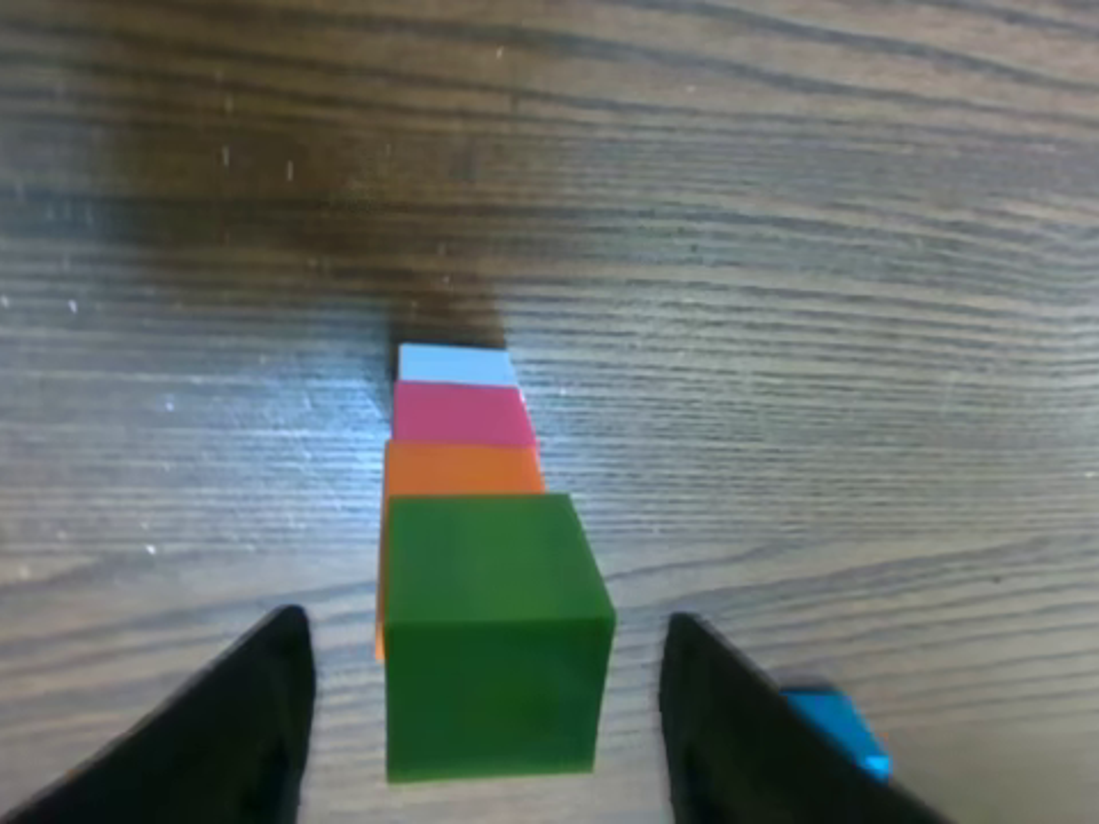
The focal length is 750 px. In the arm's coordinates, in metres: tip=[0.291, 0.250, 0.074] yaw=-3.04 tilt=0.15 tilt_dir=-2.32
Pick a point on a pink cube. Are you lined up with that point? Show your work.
Pink cube: at (461, 413)
Spot straight below the gripper: (484, 649)
Offset right in the picture ≈ 0.000 m
Offset up in the picture ≈ 0.013 m
Picture right, in the arm's axes = (cos(yaw), sin(yaw)) = (cos(-3.04), sin(-3.04)) = (-0.995, -0.101)
Picture up, in the arm's axes = (-sin(yaw), cos(yaw)) = (0.101, -0.995)
Move = offset right * picture right + offset up * picture up = 0.000 * (-0.995, -0.101) + 0.013 * (0.101, -0.995) = (0.001, -0.013) m
Goal = tip + move = (0.291, 0.250) + (0.001, -0.013) = (0.292, 0.237) m
Distance to move = sqrt(0.001^2 + (-0.013)^2) = 0.013 m
Lined up (within 0.02 m)? 0.013 < 0.02, so yes
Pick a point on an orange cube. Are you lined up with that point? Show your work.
Orange cube: at (461, 468)
Spot straight below the gripper: (484, 649)
Offset right in the picture ≈ -0.002 m
Offset up in the picture ≈ 0.013 m
Picture right, in the arm's axes = (cos(yaw), sin(yaw)) = (cos(-3.04), sin(-3.04)) = (-0.995, -0.101)
Picture up, in the arm's axes = (-sin(yaw), cos(yaw)) = (0.101, -0.995)
Move = offset right * picture right + offset up * picture up = -0.002 * (-0.995, -0.101) + 0.013 * (0.101, -0.995) = (0.003, -0.013) m
Goal = tip + move = (0.291, 0.250) + (0.003, -0.013) = (0.294, 0.237) m
Distance to move = sqrt(0.003^2 + (-0.013)^2) = 0.013 m
Lined up (within 0.02 m)? 0.013 < 0.02, so yes
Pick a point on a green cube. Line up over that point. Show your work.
Green cube: at (491, 637)
Spot straight below the gripper: (484, 649)
Offset right in the picture ≈ -0.001 m
Offset up in the picture ≈ 0.012 m
Picture right, in the arm's axes = (cos(yaw), sin(yaw)) = (cos(-3.04), sin(-3.04)) = (-0.995, -0.101)
Picture up, in the arm's axes = (-sin(yaw), cos(yaw)) = (0.101, -0.995)
Move = offset right * picture right + offset up * picture up = -0.001 * (-0.995, -0.101) + 0.012 * (0.101, -0.995) = (0.002, -0.012) m
Goal = tip + move = (0.291, 0.250) + (0.002, -0.012) = (0.293, 0.238) m
Distance to move = sqrt(0.002^2 + (-0.012)^2) = 0.012 m
Lined up already (within 0.02 m)? 0.012 < 0.02, so yes
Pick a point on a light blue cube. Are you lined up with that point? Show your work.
Light blue cube: at (454, 365)
Spot straight below the gripper: (484, 649)
Offset right in the picture ≈ 0.000 m
Offset up in the picture ≈ 0.014 m
Picture right, in the arm's axes = (cos(yaw), sin(yaw)) = (cos(-3.04), sin(-3.04)) = (-0.995, -0.101)
Picture up, in the arm's axes = (-sin(yaw), cos(yaw)) = (0.101, -0.995)
Move = offset right * picture right + offset up * picture up = 0.000 * (-0.995, -0.101) + 0.014 * (0.101, -0.995) = (0.001, -0.014) m
Goal = tip + move = (0.291, 0.250) + (0.001, -0.014) = (0.292, 0.236) m
Distance to move = sqrt(0.001^2 + (-0.014)^2) = 0.014 m
Lined up (within 0.02 m)? 0.014 < 0.02, so yes
